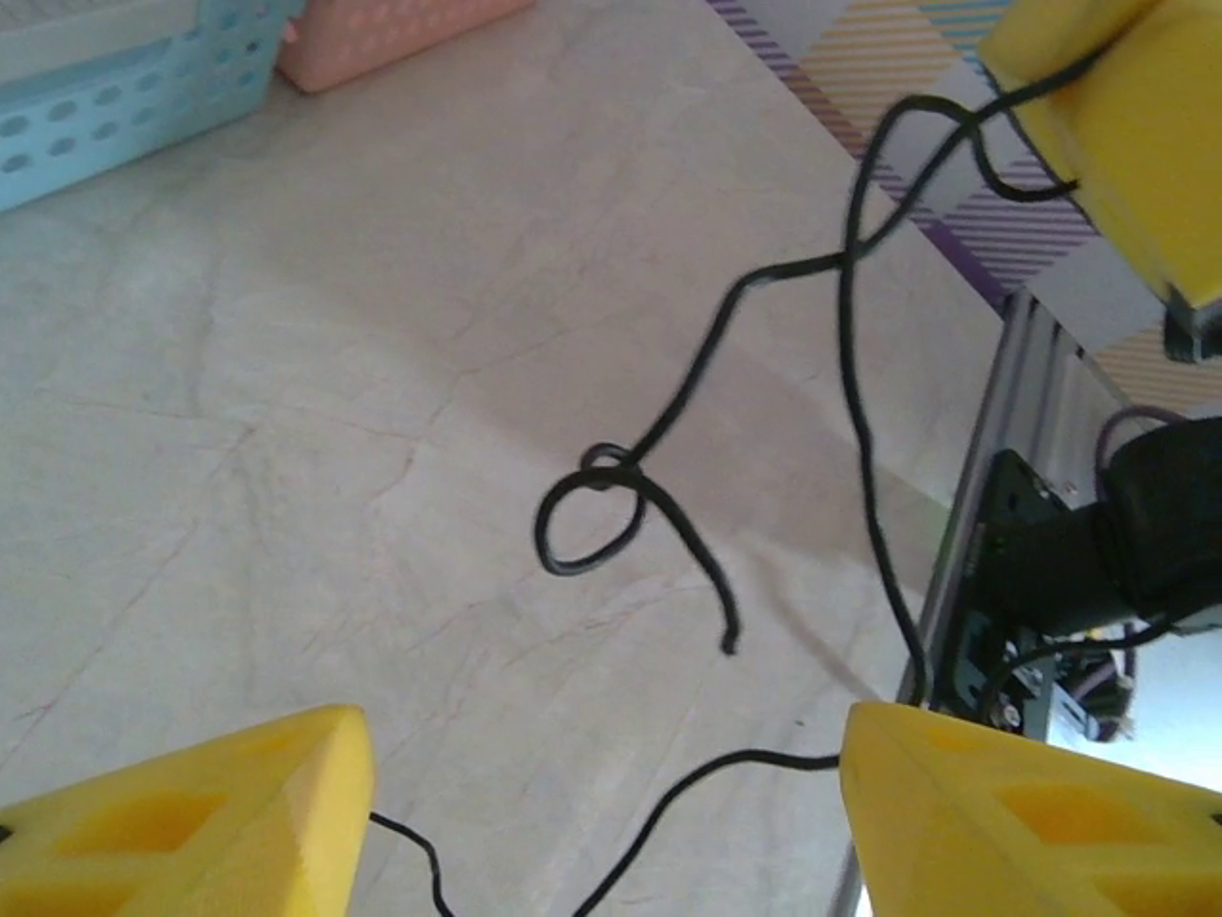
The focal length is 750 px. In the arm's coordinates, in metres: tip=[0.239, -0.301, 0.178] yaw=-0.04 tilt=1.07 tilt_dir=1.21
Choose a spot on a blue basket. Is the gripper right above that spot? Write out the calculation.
Blue basket: pixel (73, 123)
Where the gripper would land: (325, 830)
Offset right in the image ≈ -0.115 m
Offset up in the image ≈ 0.184 m
Image right, in the arm's axes = (cos(yaw), sin(yaw)) = (cos(-0.04), sin(-0.04)) = (0.999, -0.040)
Image up, in the arm's axes = (-sin(yaw), cos(yaw)) = (0.040, 0.999)
Move = offset right × image right + offset up × image up = -0.115 × (0.999, -0.040) + 0.184 × (0.040, 0.999) = (-0.108, 0.188) m
Goal = tip + move = (0.239, -0.301) + (-0.108, 0.188) = (0.131, -0.113) m
Length of the move = √((-0.108)² + 0.188²) = 0.217 m
Lined up (within 0.02 m)? 0.217 ≥ 0.02, so no
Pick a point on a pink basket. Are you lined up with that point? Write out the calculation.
Pink basket: pixel (346, 39)
Where the gripper would land: (325, 830)
Offset right in the image ≈ -0.051 m (measured parallel to the ground, though from here the point appears right of the landing spot)
Offset up in the image ≈ 0.279 m
Image right, in the arm's axes = (cos(yaw), sin(yaw)) = (cos(-0.04), sin(-0.04)) = (0.999, -0.040)
Image up, in the arm's axes = (-sin(yaw), cos(yaw)) = (0.040, 0.999)
Move = offset right × image right + offset up × image up = -0.051 × (0.999, -0.040) + 0.279 × (0.040, 0.999) = (-0.040, 0.281) m
Goal = tip + move = (0.239, -0.301) + (-0.040, 0.281) = (0.199, -0.020) m
Length of the move = √((-0.040)² + 0.281²) = 0.284 m
Lined up (within 0.02 m)? 0.284 ≥ 0.02, so no
